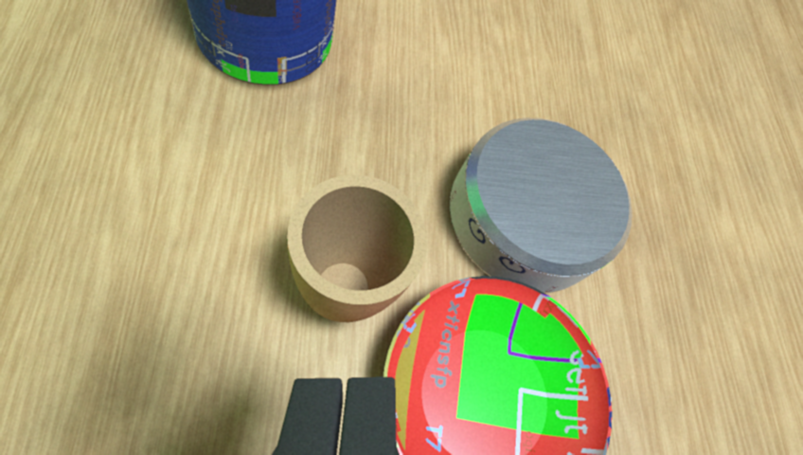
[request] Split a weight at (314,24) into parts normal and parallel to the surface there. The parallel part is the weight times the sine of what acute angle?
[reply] Approximately 90 degrees.
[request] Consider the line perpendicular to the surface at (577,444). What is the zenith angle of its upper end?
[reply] Approximately 43 degrees.
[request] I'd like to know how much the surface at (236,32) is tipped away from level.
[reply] Approximately 90 degrees.
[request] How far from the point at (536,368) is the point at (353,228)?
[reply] Approximately 4.1 inches.
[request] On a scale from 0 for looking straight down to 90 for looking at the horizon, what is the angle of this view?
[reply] Approximately 27 degrees.
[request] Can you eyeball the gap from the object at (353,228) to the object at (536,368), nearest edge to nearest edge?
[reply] Approximately 0.4 inches.
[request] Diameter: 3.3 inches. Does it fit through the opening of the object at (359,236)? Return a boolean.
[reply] False
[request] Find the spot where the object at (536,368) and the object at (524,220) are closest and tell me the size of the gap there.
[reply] Approximately 0.2 inches.
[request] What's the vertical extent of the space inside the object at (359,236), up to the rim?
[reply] Approximately 2.4 inches.
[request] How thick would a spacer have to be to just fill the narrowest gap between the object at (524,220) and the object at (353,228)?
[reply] Approximately 1.6 inches.
